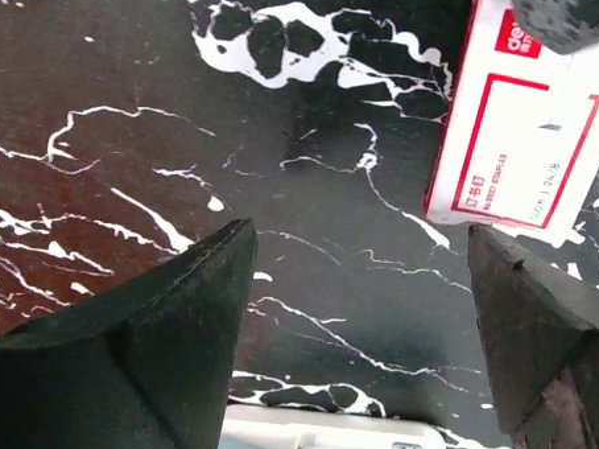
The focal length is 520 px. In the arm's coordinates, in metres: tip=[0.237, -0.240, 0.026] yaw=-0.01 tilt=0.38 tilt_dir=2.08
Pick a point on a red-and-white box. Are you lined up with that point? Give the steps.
Red-and-white box: pixel (536, 112)
Spot straight below the gripper: (369, 202)
Offset right in the image ≈ 0.043 m
Offset up in the image ≈ 0.040 m
Image right, in the arm's axes = (cos(yaw), sin(yaw)) = (cos(-0.01), sin(-0.01)) = (1.000, -0.010)
Image up, in the arm's axes = (-sin(yaw), cos(yaw)) = (0.010, 1.000)
Move = offset right × image right + offset up × image up = 0.043 × (1.000, -0.010) + 0.040 × (0.010, 1.000) = (0.043, 0.040) m
New position = tip + move = (0.237, -0.240) + (0.043, 0.040) = (0.280, -0.200) m
Distance to move = √(0.043² + 0.040²) = 0.059 m
Lined up (within 0.02 m)? 0.059 ≥ 0.02, so no
